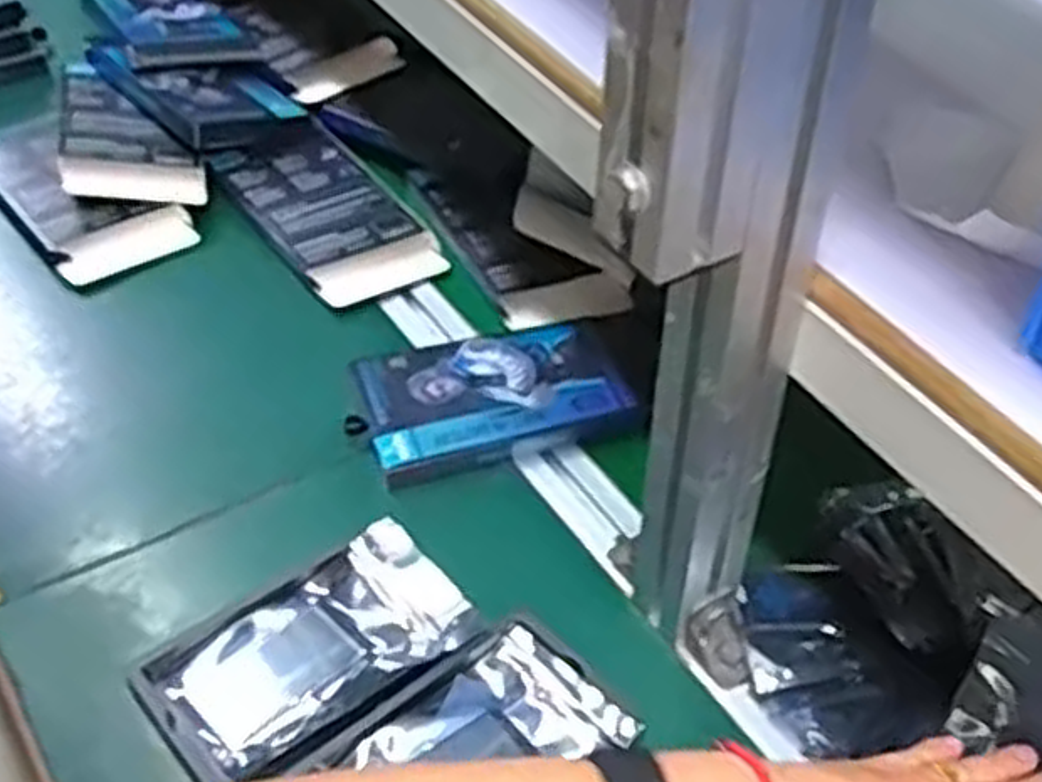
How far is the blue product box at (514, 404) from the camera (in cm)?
70.8
